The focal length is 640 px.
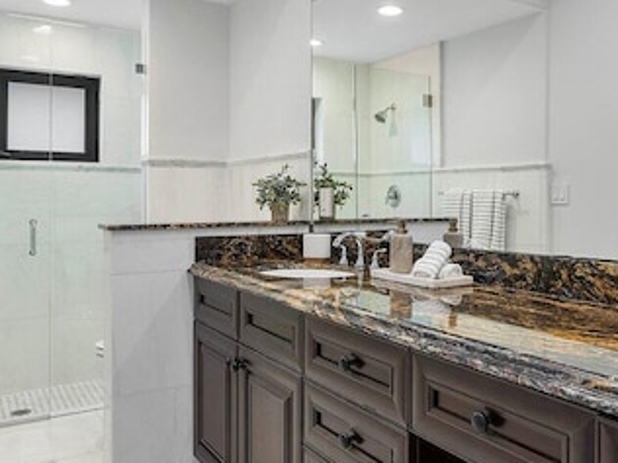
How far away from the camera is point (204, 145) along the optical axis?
3323mm

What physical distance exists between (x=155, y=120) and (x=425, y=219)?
1.66 meters

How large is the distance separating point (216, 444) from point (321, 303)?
3.27ft

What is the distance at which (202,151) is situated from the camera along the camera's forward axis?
3.32 metres

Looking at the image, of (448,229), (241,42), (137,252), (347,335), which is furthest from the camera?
(241,42)

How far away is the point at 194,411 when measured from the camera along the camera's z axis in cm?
252

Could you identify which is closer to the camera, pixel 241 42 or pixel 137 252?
pixel 137 252

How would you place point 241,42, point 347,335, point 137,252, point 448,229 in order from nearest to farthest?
point 347,335 → point 448,229 → point 137,252 → point 241,42

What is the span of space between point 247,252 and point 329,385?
1111 millimetres

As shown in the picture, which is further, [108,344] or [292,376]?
[108,344]

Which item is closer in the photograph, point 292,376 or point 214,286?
point 292,376

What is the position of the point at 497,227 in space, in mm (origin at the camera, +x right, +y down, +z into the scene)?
(540, -11, 1789)

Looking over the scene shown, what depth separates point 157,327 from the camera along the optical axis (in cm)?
246

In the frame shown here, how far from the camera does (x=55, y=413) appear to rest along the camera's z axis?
3325mm

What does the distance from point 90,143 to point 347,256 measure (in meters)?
1.83

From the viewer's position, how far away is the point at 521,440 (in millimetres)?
1018

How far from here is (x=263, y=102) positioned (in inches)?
119

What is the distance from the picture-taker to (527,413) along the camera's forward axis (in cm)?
100

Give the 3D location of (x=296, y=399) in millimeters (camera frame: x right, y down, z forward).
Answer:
(-29, 442, 1712)

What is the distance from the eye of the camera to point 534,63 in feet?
5.32

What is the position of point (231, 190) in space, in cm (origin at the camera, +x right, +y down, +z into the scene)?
(-39, -21, 332)

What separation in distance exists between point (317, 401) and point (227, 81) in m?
2.13

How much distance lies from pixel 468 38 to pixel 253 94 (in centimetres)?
136
